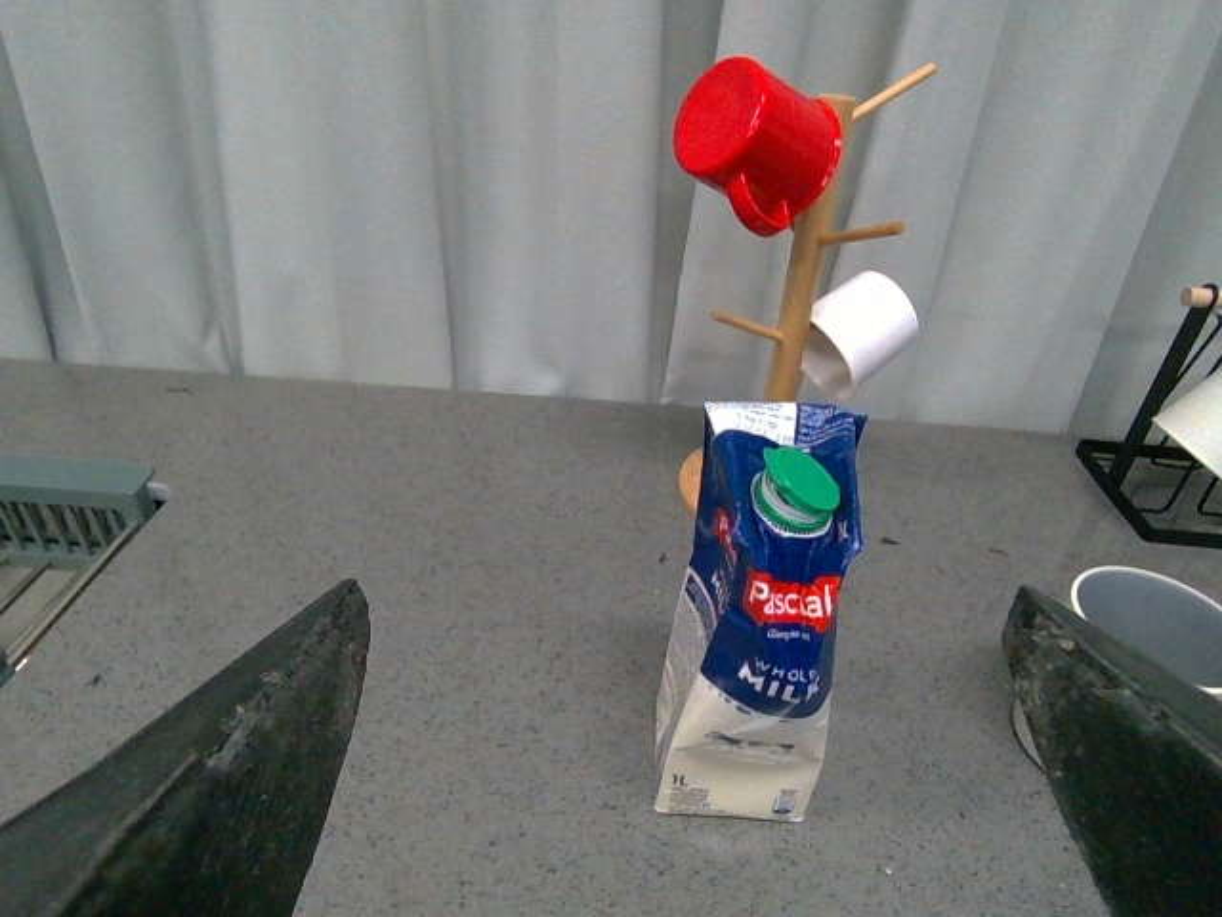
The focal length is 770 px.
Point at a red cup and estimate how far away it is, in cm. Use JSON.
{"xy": [760, 142], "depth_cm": 39.5}
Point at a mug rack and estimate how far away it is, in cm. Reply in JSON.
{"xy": [1110, 459], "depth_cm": 67.4}
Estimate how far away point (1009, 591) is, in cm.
53.0
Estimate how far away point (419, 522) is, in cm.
55.4
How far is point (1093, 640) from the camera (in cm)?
8.6
